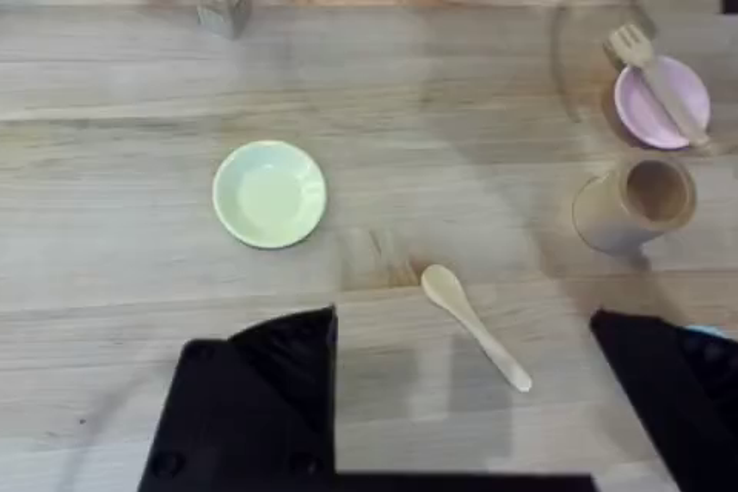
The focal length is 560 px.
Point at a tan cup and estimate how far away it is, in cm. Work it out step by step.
Location: (634, 206)
Edge pixels: (613, 168), (652, 237)
Size in pixels = √((652 − 613)² + (237 − 168)²) = 79 px
Real size ≈ 5.4 cm
Depth = focal length × real size ÷ size in pixels = 560 × 5.4 ÷ 79 = 38.3 cm
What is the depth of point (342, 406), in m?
0.385
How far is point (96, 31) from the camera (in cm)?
41.8
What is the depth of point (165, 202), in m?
0.399
